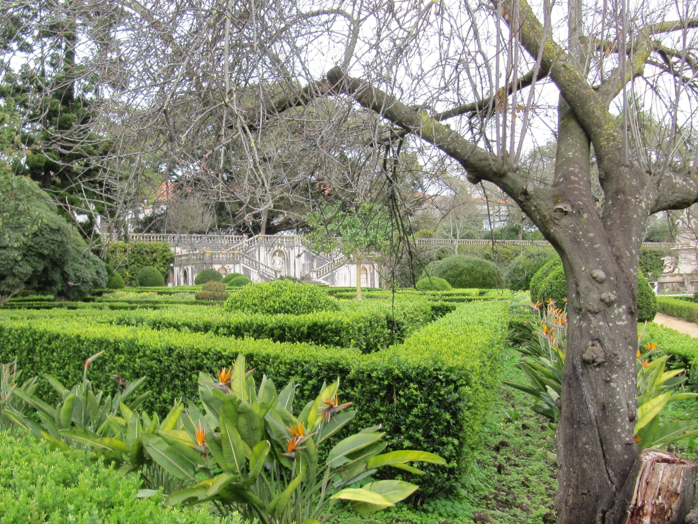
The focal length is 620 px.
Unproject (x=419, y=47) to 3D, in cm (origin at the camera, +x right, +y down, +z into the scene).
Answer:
(30, -96, 296)

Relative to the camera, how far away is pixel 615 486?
8.81ft

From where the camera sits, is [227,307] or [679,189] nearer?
[679,189]

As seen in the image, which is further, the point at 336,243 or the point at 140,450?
the point at 336,243

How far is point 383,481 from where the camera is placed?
299 centimetres

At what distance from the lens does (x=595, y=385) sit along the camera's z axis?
9.19 ft

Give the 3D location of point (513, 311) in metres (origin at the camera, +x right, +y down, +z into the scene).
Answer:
(3.30, 1.05, 12.89)

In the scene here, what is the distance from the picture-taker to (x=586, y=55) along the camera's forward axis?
2812 mm

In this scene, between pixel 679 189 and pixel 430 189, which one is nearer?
pixel 679 189

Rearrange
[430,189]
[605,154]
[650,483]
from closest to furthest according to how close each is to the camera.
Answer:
[650,483] < [605,154] < [430,189]

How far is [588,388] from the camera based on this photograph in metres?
2.81

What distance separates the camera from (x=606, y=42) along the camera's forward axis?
10.4 ft

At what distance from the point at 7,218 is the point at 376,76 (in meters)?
6.21

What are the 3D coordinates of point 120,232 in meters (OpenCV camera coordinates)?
(-1.25, -0.16, 3.29)

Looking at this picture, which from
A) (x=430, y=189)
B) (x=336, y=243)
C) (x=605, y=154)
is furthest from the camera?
(x=336, y=243)

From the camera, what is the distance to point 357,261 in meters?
15.9

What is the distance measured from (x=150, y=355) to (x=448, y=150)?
11.9 ft

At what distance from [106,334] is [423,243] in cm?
2204

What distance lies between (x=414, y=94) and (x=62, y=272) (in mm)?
14436

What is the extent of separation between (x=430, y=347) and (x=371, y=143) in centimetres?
202

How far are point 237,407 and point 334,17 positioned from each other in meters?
1.87

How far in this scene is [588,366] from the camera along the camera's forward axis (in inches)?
111

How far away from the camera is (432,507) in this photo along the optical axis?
4135mm
